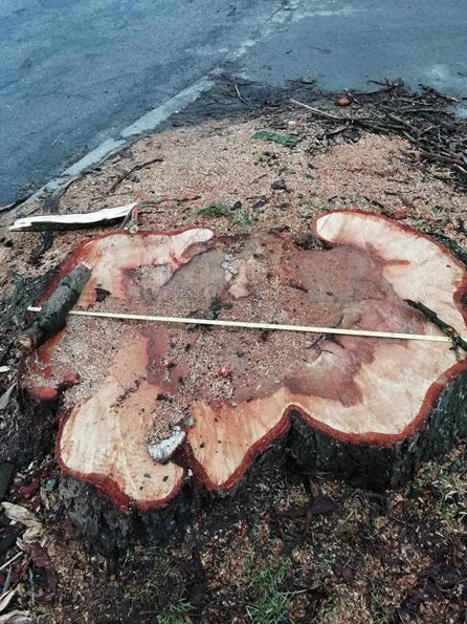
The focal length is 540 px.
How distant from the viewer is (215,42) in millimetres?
5847

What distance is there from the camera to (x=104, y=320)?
205cm

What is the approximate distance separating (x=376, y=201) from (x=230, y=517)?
2.00 m

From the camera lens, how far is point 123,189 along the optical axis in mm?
3584

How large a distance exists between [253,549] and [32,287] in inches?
61.0

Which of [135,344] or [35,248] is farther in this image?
[35,248]

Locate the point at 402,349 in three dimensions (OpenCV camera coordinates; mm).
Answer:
(595, 133, 1885)

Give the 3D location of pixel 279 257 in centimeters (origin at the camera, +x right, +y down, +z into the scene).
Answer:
(19, -23, 224)

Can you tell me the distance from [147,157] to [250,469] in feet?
9.54

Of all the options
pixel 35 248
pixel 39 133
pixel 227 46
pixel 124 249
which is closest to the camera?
pixel 124 249

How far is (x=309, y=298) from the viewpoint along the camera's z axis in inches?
81.7

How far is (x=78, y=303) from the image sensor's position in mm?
2114

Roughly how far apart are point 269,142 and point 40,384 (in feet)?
8.62

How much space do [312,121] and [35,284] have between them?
8.54ft

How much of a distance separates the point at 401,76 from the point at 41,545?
15.8ft

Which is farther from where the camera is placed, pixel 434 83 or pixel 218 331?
pixel 434 83

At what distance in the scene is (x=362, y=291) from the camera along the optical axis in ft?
6.82

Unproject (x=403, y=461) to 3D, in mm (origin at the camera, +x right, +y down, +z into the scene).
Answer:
(586, 515, 1847)

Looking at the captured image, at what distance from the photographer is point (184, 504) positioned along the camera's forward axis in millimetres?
1727

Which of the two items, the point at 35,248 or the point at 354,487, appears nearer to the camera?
the point at 354,487

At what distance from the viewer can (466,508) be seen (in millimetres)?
1954

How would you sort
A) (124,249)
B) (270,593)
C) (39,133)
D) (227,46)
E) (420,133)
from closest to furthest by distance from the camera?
(270,593) → (124,249) → (420,133) → (39,133) → (227,46)

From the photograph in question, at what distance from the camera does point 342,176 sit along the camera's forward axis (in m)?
3.37
